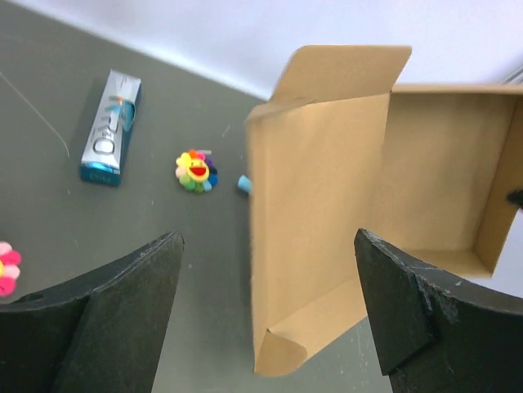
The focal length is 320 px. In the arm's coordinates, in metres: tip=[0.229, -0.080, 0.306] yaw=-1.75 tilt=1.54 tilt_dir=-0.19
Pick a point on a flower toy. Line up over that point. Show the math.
Flower toy: at (197, 173)
Going straight down, the gripper lands at: (131, 355)
Error right in the picture ≈ 0.029 m
Error up in the picture ≈ 0.263 m
Picture right, in the arm's axes = (cos(yaw), sin(yaw)) = (cos(-1.75), sin(-1.75)) = (-0.178, -0.984)
Picture up, in the arm's axes = (-sin(yaw), cos(yaw)) = (0.984, -0.178)
Move = error right × picture right + error up × picture up = 0.029 × (-0.178, -0.984) + 0.263 × (0.984, -0.178) = (0.254, -0.075) m
Goal = tip + move = (0.229, -0.080) + (0.254, -0.075) = (0.483, -0.155) m
Distance to move = √(0.254² + (-0.075)²) = 0.265 m
Lined up to begin with (within 0.02 m)? 0.265 ≥ 0.02, so no
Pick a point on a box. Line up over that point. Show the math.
Box: at (422, 175)
Going straight down, the gripper lands at: (131, 355)
Error right in the picture ≈ 0.299 m
Error up in the picture ≈ 0.233 m
Picture right, in the arm's axes = (cos(yaw), sin(yaw)) = (cos(-1.75), sin(-1.75)) = (-0.178, -0.984)
Picture up, in the arm's axes = (-sin(yaw), cos(yaw)) = (0.984, -0.178)
Move = error right × picture right + error up × picture up = 0.299 × (-0.178, -0.984) + 0.233 × (0.984, -0.178) = (0.176, -0.336) m
Goal = tip + move = (0.229, -0.080) + (0.176, -0.336) = (0.405, -0.416) m
Distance to move = √(0.176² + (-0.336)²) = 0.379 m
Lined up to begin with (within 0.02 m)? 0.379 ≥ 0.02, so no
